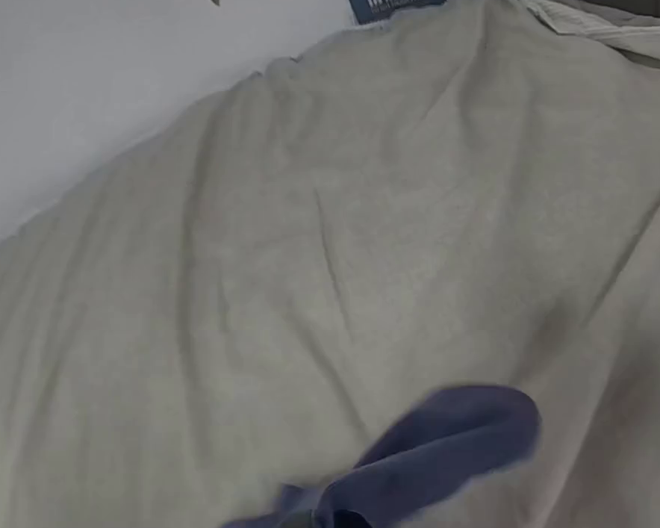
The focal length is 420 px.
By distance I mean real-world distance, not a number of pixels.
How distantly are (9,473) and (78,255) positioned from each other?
0.318 metres

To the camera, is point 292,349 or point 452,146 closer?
point 292,349

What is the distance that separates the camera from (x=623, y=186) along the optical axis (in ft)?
0.824

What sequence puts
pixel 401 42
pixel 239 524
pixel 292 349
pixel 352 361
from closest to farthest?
pixel 239 524 → pixel 352 361 → pixel 292 349 → pixel 401 42

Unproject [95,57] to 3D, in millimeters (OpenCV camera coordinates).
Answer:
(-466, -435, 723)

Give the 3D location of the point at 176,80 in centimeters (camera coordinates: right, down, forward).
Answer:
(-30.8, -38.3, 79.0)

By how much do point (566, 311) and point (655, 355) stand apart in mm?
58

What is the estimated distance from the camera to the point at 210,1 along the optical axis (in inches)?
27.33

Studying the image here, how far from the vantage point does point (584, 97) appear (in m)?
0.327

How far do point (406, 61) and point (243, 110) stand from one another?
0.249m

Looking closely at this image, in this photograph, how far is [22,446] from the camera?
0.338m

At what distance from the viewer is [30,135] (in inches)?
31.45

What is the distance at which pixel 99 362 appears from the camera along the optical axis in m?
0.364

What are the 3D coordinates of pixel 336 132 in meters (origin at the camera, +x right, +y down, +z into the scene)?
(0.007, -0.143, 0.450)

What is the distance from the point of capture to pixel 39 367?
1.346ft

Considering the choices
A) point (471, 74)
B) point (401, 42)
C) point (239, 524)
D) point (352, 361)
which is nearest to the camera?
point (239, 524)

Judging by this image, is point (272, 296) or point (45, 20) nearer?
point (272, 296)

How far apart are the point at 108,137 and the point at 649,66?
0.956 meters

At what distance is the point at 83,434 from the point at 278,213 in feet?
0.882

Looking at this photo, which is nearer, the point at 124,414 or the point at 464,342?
the point at 464,342

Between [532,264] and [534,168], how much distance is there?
0.095m

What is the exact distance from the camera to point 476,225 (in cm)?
28.7

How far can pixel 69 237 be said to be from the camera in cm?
61.1
